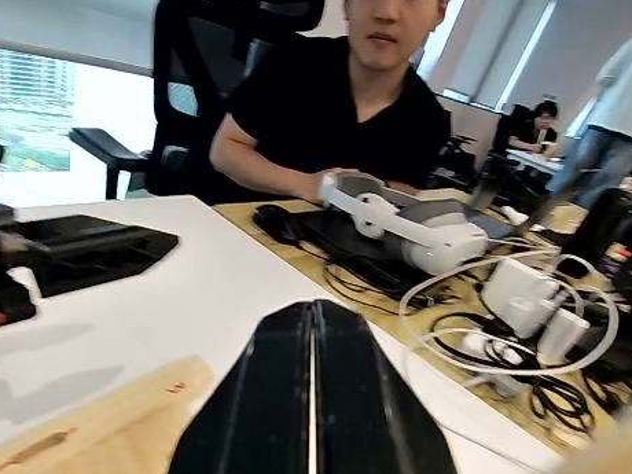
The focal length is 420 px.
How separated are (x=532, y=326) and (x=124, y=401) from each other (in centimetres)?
44.3

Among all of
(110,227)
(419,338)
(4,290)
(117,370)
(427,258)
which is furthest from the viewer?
(427,258)

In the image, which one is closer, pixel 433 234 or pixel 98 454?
pixel 98 454

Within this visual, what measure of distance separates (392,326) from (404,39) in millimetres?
563

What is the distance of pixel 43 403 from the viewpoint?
0.903 ft

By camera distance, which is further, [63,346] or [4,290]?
[63,346]

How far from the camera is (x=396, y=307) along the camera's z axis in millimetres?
526

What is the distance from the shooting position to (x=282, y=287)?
1.615ft

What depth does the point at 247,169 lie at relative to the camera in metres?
0.860

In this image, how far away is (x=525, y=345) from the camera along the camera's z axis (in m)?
0.478

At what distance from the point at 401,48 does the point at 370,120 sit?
13.7 cm

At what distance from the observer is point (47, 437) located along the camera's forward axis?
0.239 meters

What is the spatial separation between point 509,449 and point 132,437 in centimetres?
31.5

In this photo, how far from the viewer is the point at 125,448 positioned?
0.800 feet

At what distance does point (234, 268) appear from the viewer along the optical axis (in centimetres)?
50.0

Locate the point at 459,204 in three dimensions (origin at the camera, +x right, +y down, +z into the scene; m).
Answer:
(0.220, -0.049, 0.651)

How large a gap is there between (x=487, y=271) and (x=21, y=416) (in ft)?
2.104

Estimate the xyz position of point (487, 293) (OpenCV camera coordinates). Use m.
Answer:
(0.230, 0.076, 0.557)

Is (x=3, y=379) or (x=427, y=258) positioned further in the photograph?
(x=427, y=258)

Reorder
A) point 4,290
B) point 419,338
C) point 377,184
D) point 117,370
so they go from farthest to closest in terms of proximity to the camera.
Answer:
point 377,184
point 419,338
point 117,370
point 4,290

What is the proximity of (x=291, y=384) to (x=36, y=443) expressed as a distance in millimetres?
257

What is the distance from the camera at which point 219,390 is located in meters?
0.065

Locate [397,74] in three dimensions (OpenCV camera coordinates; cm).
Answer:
(16.1, -31.7, 87.1)
